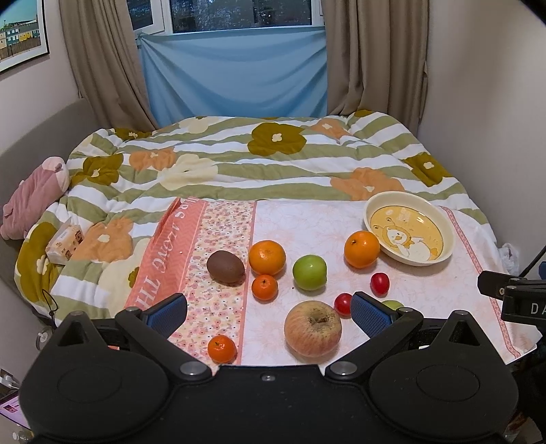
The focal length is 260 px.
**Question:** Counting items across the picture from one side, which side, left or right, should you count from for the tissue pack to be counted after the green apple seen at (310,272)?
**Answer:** right

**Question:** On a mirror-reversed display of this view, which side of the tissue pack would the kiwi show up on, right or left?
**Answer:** left

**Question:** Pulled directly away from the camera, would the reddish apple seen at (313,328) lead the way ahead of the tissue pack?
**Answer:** no

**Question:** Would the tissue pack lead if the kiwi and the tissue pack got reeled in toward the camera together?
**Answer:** no

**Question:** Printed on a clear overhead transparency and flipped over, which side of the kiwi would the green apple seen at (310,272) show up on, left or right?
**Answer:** left

